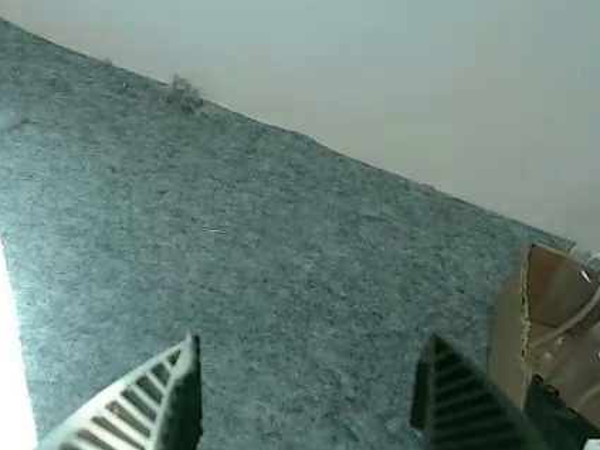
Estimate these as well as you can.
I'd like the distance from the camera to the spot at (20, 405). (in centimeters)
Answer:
28.1 cm
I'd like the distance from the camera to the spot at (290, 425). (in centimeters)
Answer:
29.8 cm
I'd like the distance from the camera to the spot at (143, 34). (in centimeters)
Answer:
56.7 cm
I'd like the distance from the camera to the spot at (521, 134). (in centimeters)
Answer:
50.0 cm
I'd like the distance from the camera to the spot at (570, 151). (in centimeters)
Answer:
49.4 cm
